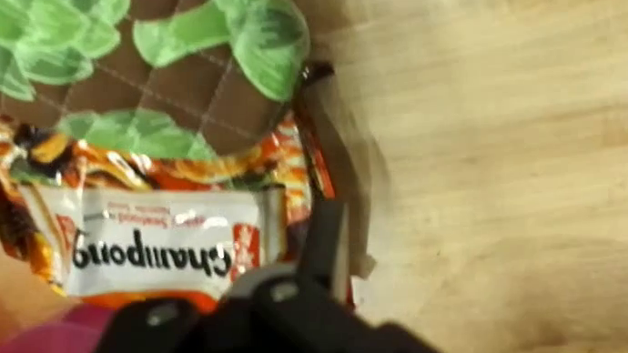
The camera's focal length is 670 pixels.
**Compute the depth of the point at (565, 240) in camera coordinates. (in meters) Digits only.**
0.303

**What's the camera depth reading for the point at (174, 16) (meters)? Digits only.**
0.227

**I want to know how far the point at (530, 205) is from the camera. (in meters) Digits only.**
0.301

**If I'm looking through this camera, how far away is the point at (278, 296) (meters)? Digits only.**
0.114

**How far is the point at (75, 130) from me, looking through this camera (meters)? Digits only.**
0.252

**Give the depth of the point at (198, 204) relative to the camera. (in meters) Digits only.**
0.296

